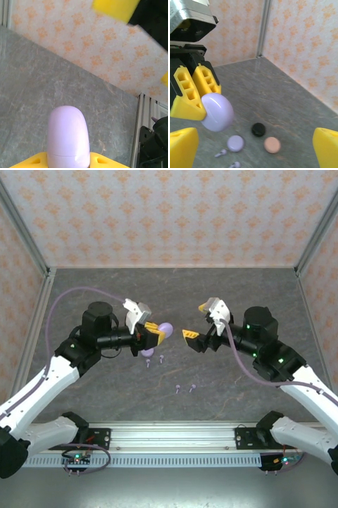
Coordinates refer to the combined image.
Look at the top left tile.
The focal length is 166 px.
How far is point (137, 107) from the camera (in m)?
0.653
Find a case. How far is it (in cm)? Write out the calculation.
Position in the image: (67, 145)
Edge pixels: (47, 152), (90, 152)
Apparent span = 90 - 47 = 43 px
True span ≈ 1.9 cm
Distance = focal length · true span / apparent span = 166 · 1.9 / 43 = 7.3 cm
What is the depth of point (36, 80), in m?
0.566
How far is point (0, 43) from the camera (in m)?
0.655
